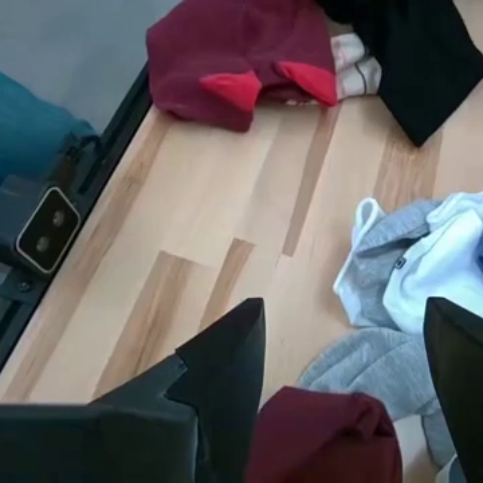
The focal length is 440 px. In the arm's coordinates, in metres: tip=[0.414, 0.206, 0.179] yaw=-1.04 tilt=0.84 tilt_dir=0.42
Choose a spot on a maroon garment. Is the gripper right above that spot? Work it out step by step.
Maroon garment: pixel (322, 436)
Where the gripper would land: (290, 394)
Offset right in the picture ≈ 0.015 m
Offset up in the picture ≈ -0.020 m
Picture right, in the arm's axes = (cos(yaw), sin(yaw)) = (cos(-1.04), sin(-1.04)) = (0.506, -0.862)
Picture up, in the arm's axes = (-sin(yaw), cos(yaw)) = (0.862, 0.506)
Move = offset right × picture right + offset up × picture up = 0.015 × (0.506, -0.862) + (-0.020) × (0.862, 0.506) = (-0.010, -0.023) m
Goal = tip + move = (0.414, 0.206) + (-0.010, -0.023) = (0.404, 0.183) m
Length of the move = √((-0.010)² + (-0.023)²) = 0.025 m
Lined up (within 0.02 m)? 0.025 ≥ 0.02, so no
